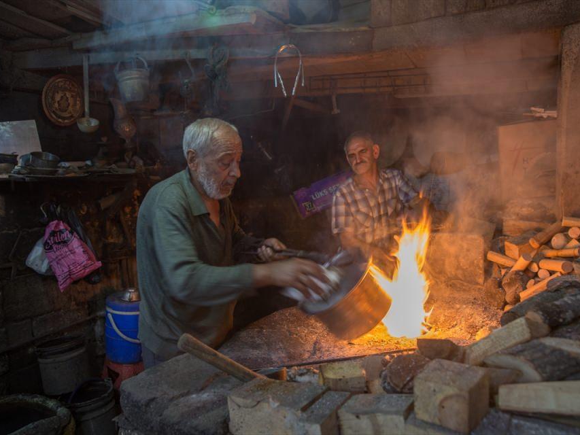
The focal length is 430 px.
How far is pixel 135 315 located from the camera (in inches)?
217

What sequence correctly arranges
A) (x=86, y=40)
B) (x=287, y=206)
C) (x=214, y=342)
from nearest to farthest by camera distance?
(x=214, y=342) → (x=86, y=40) → (x=287, y=206)

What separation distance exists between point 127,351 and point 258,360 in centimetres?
335

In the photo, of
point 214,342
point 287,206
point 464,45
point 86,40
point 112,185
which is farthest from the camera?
point 287,206

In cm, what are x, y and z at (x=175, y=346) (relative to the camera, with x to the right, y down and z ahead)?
(-81, 91, 302)

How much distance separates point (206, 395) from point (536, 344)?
1693mm

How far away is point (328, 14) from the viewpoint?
550cm

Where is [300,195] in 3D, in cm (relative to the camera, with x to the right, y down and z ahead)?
(18, -40, 773)

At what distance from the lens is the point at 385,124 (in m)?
7.15

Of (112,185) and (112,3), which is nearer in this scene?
(112,3)

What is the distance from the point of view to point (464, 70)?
203 inches

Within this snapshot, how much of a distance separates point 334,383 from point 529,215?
3489 millimetres

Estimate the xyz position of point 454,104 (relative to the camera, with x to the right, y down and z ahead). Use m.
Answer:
(2.56, -1.76, 6.62)

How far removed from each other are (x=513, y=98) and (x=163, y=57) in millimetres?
4764

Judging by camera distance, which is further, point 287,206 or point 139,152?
point 287,206

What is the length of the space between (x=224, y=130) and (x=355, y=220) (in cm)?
295

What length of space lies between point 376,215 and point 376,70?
1.89 m

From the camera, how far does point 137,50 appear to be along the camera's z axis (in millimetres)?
5351

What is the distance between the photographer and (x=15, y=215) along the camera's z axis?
18.3ft

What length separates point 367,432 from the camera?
5.99 ft

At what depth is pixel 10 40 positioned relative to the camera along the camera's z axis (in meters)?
5.74

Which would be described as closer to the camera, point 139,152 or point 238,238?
point 238,238

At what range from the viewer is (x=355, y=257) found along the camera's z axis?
2868 mm
